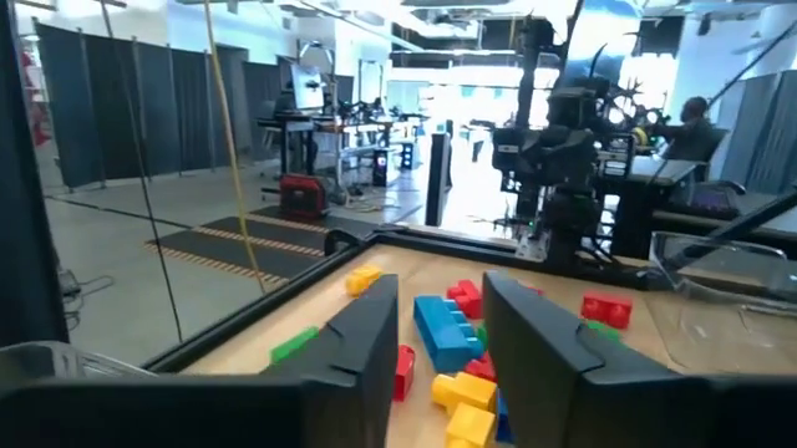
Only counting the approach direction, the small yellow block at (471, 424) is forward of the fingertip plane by 0.158 m.
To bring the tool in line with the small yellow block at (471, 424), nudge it right.
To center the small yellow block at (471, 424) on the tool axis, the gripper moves 0.046 m to the right and 0.209 m down.
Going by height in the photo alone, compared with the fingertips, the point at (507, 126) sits higher.
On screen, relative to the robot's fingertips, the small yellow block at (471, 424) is lower.
